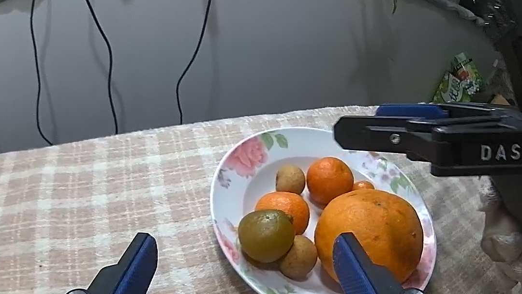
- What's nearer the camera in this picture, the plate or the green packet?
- Looking at the plate and the green packet, what sits nearer the lens is the plate.
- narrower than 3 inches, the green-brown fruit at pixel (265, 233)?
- yep
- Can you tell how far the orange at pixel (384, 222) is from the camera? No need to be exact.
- Looking through the camera, the orange at pixel (384, 222) is about 6 inches away.
